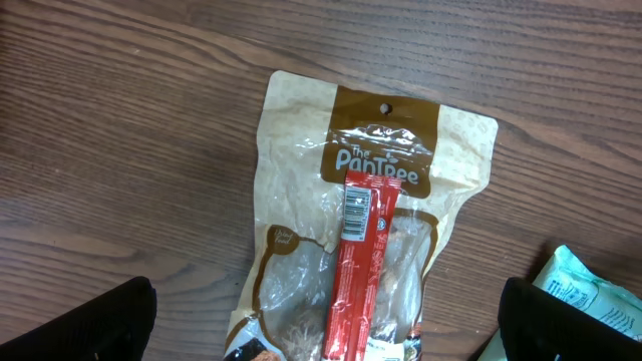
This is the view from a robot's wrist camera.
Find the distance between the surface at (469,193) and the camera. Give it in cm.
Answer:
~21.5 cm
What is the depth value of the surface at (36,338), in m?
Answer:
~0.062 m
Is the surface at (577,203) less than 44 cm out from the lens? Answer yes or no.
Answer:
yes
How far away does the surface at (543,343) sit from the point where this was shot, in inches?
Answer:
~3.0 in
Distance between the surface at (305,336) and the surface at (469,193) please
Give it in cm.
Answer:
~14.6 cm
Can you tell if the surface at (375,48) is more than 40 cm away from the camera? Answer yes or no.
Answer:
no
